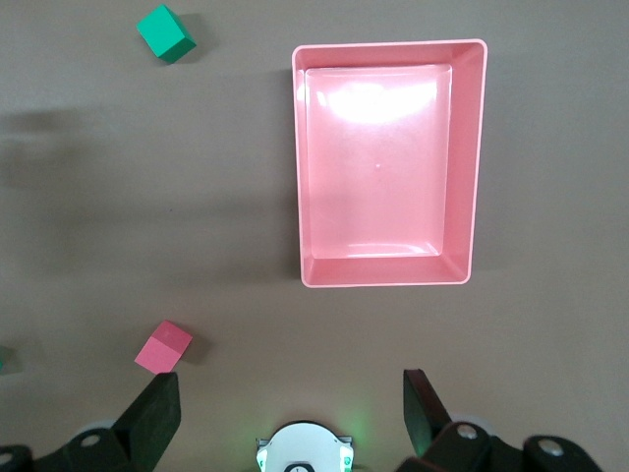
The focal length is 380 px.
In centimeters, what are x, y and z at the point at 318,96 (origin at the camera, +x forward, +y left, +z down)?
(57.2, -0.3, -21.2)

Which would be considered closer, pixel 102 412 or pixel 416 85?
pixel 416 85

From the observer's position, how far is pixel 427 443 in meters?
0.116

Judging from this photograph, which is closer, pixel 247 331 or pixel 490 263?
pixel 490 263

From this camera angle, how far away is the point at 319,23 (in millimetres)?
547

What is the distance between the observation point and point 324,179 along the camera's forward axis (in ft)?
1.994

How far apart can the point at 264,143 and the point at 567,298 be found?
57.9 cm

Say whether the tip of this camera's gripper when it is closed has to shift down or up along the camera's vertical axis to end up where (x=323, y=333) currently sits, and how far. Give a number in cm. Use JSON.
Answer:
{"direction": "down", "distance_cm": 11.3}

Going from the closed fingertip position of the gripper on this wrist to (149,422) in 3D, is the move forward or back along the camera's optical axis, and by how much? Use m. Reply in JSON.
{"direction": "back", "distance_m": 0.041}

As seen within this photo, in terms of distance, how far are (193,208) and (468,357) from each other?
0.552m

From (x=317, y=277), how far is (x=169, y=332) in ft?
0.963

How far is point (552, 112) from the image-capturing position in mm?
573

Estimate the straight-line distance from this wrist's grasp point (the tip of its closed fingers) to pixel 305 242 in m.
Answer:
0.398

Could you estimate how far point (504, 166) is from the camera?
59.7 cm

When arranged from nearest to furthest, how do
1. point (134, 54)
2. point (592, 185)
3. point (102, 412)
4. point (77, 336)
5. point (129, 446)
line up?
point (129, 446) → point (134, 54) → point (592, 185) → point (77, 336) → point (102, 412)

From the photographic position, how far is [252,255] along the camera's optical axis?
0.644 m

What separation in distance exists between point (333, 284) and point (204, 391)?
36.9 centimetres

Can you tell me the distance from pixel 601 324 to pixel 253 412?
65.8 cm

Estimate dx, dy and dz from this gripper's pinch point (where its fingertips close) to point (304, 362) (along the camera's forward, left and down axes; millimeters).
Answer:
(535, 12, 170)

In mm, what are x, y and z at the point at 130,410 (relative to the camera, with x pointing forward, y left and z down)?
(120, 59, 55)

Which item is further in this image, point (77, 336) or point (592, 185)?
point (77, 336)

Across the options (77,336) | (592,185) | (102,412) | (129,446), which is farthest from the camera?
(102,412)

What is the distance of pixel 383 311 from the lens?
66.8 cm

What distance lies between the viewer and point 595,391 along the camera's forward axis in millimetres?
705

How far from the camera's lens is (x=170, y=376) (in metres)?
0.141

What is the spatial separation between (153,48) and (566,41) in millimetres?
587

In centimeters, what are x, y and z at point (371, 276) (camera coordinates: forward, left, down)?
(57.0, -8.2, 5.9)
